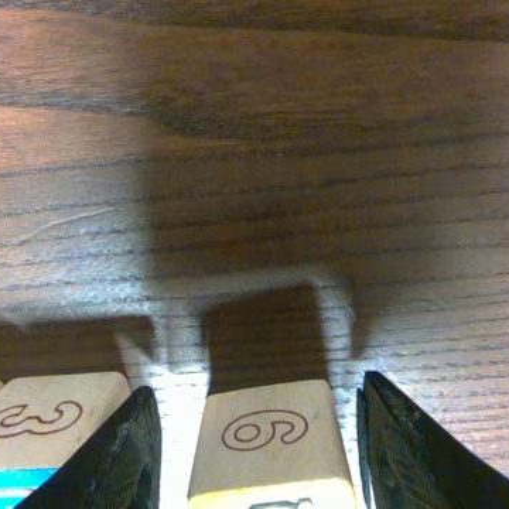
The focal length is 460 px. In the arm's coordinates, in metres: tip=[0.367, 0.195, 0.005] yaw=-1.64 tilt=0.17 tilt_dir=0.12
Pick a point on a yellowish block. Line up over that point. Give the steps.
Yellowish block: pixel (266, 439)
Spot straight below the gripper: (246, 420)
Offset right in the image: about 0.004 m
Offset up in the image: about 0.000 m
Image right, in the arm's axes = (cos(yaw), sin(yaw)) = (cos(-1.64), sin(-1.64)) = (-0.069, -0.998)
Image up, in the arm's axes = (-sin(yaw), cos(yaw)) = (0.998, -0.069)
Move = offset right * image right + offset up * image up = 0.004 * (-0.069, -0.998) + 0.000 * (0.998, -0.069) = (0.000, -0.004) m
New position = tip + move = (0.367, 0.195) + (0.000, -0.004) = (0.367, 0.191) m
Distance to move = sqrt(0.000^2 + (-0.004)^2) = 0.004 m
Lined up already (within 0.02 m)? 0.004 < 0.02, so yes
